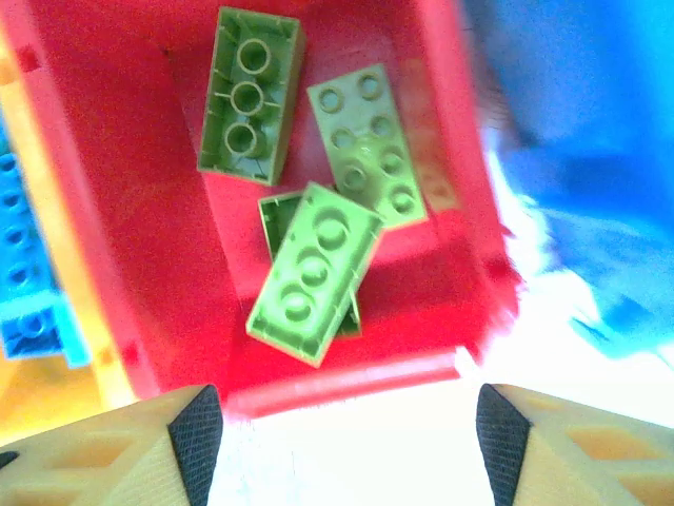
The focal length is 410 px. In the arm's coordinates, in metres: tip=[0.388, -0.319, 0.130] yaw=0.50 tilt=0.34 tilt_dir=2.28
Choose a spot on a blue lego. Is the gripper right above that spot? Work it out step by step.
Blue lego: at (38, 326)
Where the gripper would land: (361, 314)
Offset right in the picture ~ -0.150 m
Offset up in the picture ~ -0.007 m
Picture right, in the arm's axes = (cos(yaw), sin(yaw)) = (cos(0.50), sin(0.50)) = (0.878, 0.479)
Picture up, in the arm's axes = (-sin(yaw), cos(yaw)) = (-0.479, 0.878)
Move = offset right * picture right + offset up * picture up = -0.150 * (0.878, 0.479) + (-0.007) * (-0.479, 0.878) = (-0.128, -0.078) m
New position = tip + move = (0.388, -0.319) + (-0.128, -0.078) = (0.260, -0.397) m
Length of the move = sqrt((-0.128)**2 + (-0.078)**2) = 0.150 m
Lined up (within 0.02 m)? 0.150 >= 0.02, so no
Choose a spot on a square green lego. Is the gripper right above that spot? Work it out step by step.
Square green lego: at (354, 104)
Where the gripper would land: (361, 314)
Offset right in the picture ~ -0.002 m
Offset up in the picture ~ 0.084 m
Picture right, in the arm's axes = (cos(yaw), sin(yaw)) = (cos(0.50), sin(0.50)) = (0.878, 0.479)
Picture up, in the arm's axes = (-sin(yaw), cos(yaw)) = (-0.479, 0.878)
Move = offset right * picture right + offset up * picture up = -0.002 * (0.878, 0.479) + 0.084 * (-0.479, 0.878) = (-0.042, 0.073) m
New position = tip + move = (0.388, -0.319) + (-0.042, 0.073) = (0.346, -0.246) m
Length of the move = sqrt((-0.042)**2 + 0.073**2) = 0.084 m
Lined up (within 0.02 m)? 0.084 >= 0.02, so no
